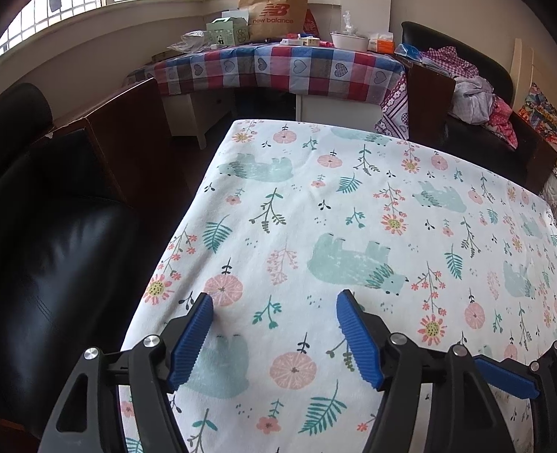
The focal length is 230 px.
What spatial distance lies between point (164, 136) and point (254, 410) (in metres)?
0.502

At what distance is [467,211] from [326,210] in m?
0.151

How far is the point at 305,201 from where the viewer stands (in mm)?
174

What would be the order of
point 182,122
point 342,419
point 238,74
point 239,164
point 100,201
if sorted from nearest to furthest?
1. point 342,419
2. point 239,164
3. point 100,201
4. point 238,74
5. point 182,122

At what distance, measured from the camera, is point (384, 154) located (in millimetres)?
212

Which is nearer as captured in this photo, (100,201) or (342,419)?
(342,419)

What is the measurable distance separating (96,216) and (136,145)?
0.165 meters

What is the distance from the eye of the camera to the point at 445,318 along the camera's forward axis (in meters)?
0.109

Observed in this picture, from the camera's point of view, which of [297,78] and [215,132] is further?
[215,132]

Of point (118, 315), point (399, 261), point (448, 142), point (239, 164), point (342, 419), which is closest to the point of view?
point (342, 419)

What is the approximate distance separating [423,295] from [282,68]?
864 millimetres

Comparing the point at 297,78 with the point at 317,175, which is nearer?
the point at 317,175

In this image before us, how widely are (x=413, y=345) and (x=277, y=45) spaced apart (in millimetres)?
992

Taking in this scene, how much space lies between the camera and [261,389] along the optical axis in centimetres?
9.3

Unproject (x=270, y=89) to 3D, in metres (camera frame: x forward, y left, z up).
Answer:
(0.801, 0.031, 0.559)

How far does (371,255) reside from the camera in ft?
0.466

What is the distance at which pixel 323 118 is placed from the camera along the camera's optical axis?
872 millimetres

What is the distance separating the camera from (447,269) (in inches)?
5.16

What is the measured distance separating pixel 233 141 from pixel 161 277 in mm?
157

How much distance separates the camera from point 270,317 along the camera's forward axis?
0.119m

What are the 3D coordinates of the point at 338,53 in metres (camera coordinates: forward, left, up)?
(0.612, -0.211, 0.616)

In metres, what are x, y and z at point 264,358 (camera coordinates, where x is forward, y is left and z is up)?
(0.103, 0.007, -0.068)

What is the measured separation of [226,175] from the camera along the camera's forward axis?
18.9cm
